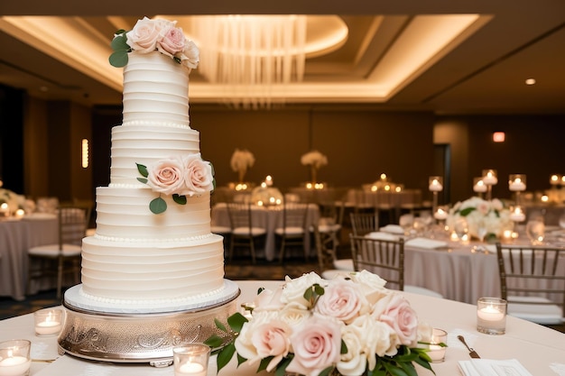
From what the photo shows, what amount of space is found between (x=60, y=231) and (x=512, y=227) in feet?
16.1

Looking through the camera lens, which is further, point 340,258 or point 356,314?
point 340,258

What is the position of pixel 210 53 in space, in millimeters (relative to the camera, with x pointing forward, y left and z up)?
(6230, 920, 1724)

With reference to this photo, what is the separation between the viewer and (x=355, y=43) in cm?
901

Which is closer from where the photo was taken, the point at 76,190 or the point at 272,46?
the point at 272,46

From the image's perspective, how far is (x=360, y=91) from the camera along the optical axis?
13.1 meters

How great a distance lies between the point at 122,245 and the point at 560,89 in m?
11.7

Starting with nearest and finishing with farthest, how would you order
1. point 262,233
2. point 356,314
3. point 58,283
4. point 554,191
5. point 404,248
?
point 356,314 → point 404,248 → point 58,283 → point 262,233 → point 554,191

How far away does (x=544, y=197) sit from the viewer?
9.95 m

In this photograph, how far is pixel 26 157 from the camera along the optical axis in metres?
11.5

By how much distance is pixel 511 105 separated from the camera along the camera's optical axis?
13.5 metres

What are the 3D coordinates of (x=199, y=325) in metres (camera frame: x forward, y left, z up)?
(1.44, 0.25, -0.41)

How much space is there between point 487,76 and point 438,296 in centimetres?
676

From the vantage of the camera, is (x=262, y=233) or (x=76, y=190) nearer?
(x=262, y=233)

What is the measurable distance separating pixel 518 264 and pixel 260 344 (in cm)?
344

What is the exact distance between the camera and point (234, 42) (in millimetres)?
6391

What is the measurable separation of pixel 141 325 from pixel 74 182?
504 inches

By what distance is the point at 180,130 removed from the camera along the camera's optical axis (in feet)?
5.34

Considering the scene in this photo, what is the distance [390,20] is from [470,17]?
44.3 inches

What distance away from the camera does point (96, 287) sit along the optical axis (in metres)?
1.51

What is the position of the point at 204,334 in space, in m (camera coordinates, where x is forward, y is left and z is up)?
(1.43, 0.23, -0.43)

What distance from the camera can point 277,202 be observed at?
8.65 meters

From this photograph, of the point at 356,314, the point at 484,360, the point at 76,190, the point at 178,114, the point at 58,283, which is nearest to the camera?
the point at 356,314
